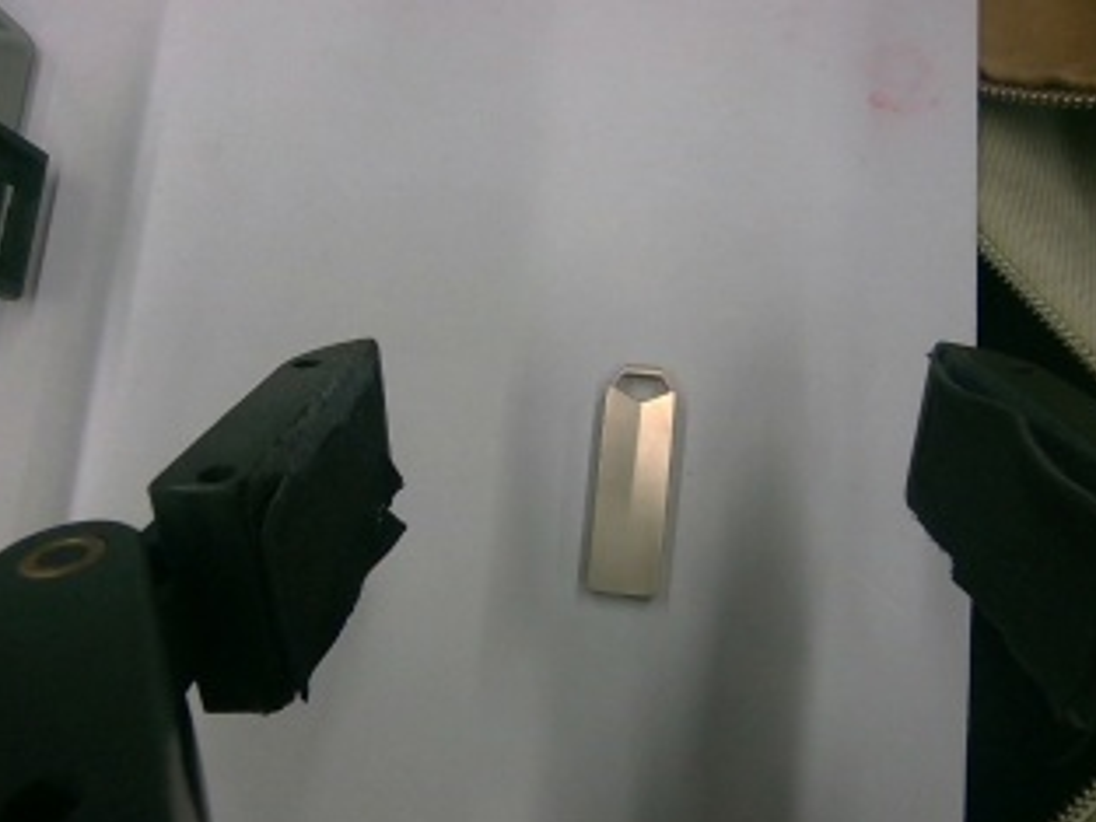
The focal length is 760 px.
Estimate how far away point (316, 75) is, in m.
0.14
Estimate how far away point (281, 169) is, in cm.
13.8
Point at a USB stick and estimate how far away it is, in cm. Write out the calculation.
Location: (635, 484)
Edge pixels: (622, 597), (643, 367)
Apparent size = sqrt((643 - 622)^2 + (597 - 367)^2) = 231 px
True size ≈ 3.9 cm
Distance from the camera = focal length * true size / apparent size = 760 * 3.9 / 231 = 12.8 cm
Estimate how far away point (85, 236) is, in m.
0.14
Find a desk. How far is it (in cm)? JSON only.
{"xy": [558, 211], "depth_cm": 13.7}
